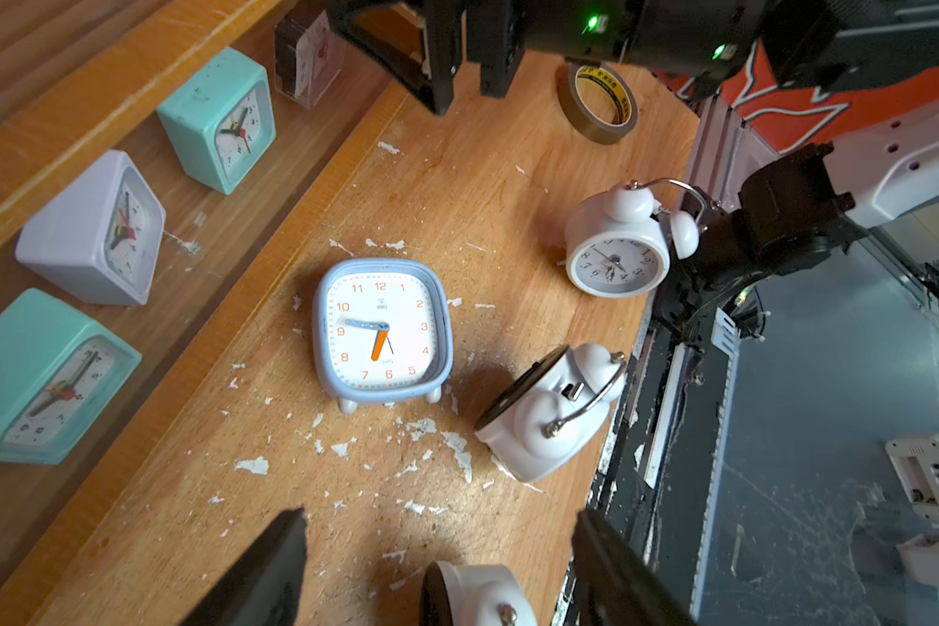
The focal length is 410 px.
Operator: In pixel coordinates, is x of the dark cube near (310, 65) minus x of the whitish-lilac cube near (97, 230) positive or negative?
Robot: Positive.
Operator: To slide the whitish-lilac cube near (97, 230) toward the dark cube near (310, 65), which way do I push it, left or right, from the camera's view?
Robot: Right.
Operator: If a depth cutoff kept only the closer of the dark cube near (310, 65) and the whitish-lilac cube near (97, 230), would the dark cube near (310, 65) be kept?
Robot: No.
Operator: Would rotating the camera to the right push the teal cube near (31, 379) further from the centre of view?
Robot: Yes.
Operator: If a level laser beam moves downward across the image from its top, which of the whitish-lilac cube near (97, 230) or the teal cube near (31, 379) does it cross first?
Robot: The whitish-lilac cube.
Operator: Suppose the right side of the image were blacked out. Would the teal cube near (31, 379) be hidden?
Robot: No.
